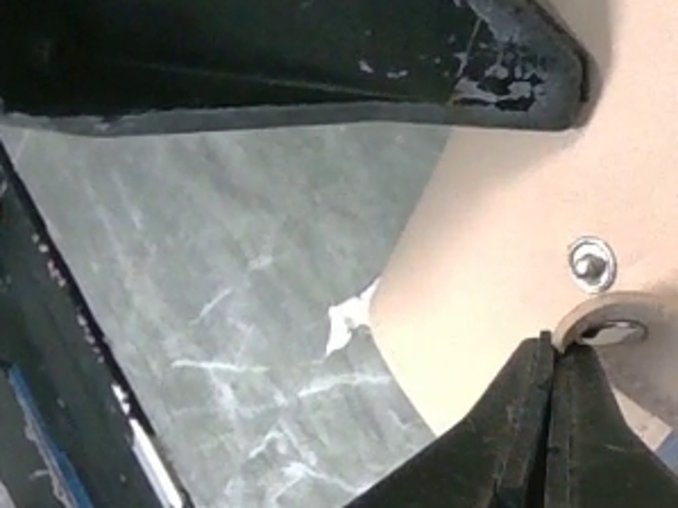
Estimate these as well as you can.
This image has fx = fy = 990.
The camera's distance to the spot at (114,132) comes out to 154 mm.
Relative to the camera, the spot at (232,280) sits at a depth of 291 mm.
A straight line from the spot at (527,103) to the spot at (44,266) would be 272 mm long.
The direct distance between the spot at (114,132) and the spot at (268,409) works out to 150 mm.
